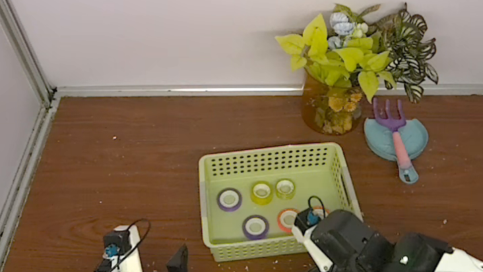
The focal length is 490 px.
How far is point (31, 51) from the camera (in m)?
1.166
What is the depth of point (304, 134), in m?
1.155
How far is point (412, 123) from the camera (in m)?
1.161
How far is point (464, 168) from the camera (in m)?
1.089
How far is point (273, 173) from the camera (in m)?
1.052
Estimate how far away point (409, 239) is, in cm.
58.7
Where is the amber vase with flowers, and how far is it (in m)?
(343, 57), 0.931 m
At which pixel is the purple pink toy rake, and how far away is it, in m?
(396, 121), 1.166 m
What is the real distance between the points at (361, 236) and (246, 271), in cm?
37.8
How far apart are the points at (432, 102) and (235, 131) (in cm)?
50.1
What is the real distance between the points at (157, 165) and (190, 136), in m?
0.103
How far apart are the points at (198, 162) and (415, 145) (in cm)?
50.0
